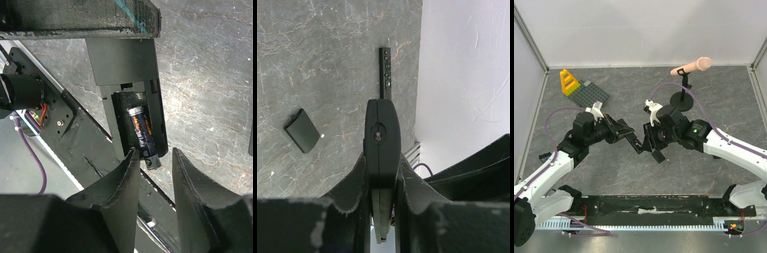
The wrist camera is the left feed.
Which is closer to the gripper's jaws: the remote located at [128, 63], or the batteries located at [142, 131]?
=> Of the remote located at [128, 63] and the batteries located at [142, 131], the one closer to the gripper's fingertips is the batteries.
